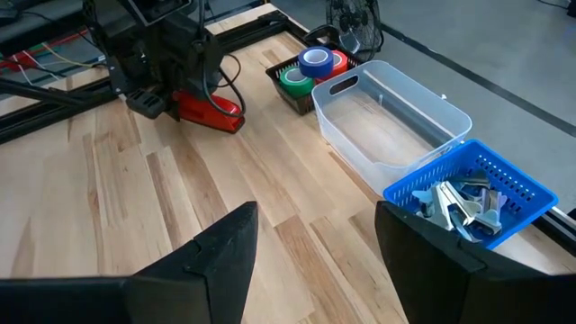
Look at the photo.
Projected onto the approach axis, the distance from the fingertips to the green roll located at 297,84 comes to 42.9 cm.
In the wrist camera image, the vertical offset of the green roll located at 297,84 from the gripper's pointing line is 0.5 cm up.
